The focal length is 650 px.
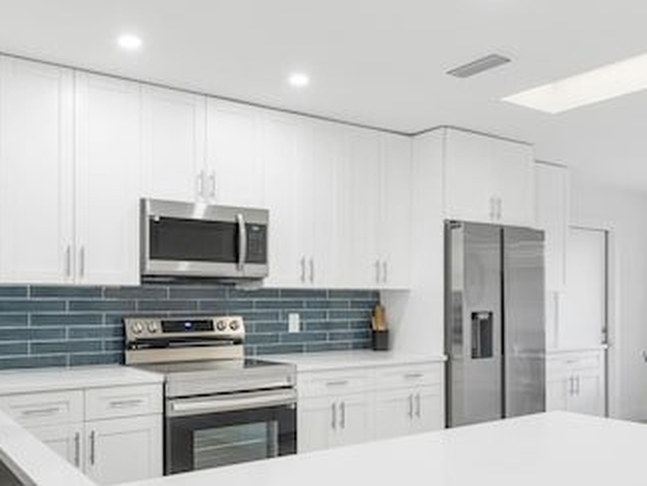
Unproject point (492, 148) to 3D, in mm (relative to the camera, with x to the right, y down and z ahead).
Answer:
(1114, -611, 4516)

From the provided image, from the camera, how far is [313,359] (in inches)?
150

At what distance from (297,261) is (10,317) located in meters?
1.59

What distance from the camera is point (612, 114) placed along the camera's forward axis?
4105 mm

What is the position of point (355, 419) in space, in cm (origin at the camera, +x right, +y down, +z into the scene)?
(17, 99, 357)

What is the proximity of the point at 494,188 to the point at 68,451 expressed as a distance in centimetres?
314

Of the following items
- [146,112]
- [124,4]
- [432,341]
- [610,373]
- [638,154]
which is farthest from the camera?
[610,373]

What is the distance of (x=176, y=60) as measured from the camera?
3079 mm

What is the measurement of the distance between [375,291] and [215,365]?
154 cm

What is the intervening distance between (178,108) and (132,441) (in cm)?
171

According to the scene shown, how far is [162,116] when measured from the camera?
338 cm

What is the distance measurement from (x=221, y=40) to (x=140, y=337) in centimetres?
154

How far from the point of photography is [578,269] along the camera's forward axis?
247 inches

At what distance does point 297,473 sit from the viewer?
1263mm

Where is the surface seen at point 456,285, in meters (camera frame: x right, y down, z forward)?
(0.82, 0.28, 4.10)

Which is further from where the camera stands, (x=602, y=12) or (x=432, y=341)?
(x=432, y=341)

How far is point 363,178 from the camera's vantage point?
13.8 feet

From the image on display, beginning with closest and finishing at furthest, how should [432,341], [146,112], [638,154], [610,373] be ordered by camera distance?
1. [146,112]
2. [432,341]
3. [638,154]
4. [610,373]

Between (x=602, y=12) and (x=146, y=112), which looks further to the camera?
(x=146, y=112)

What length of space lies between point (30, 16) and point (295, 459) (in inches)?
83.9

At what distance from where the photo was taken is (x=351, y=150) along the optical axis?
13.7ft

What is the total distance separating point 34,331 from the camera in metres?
3.15
